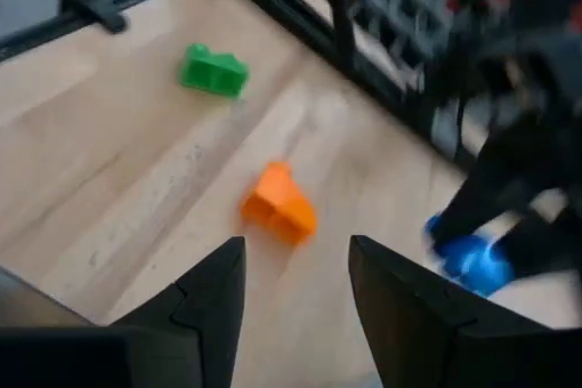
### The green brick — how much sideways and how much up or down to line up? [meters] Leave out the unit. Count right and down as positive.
-0.057, -0.033

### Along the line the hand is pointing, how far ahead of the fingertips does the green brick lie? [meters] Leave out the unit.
0.289

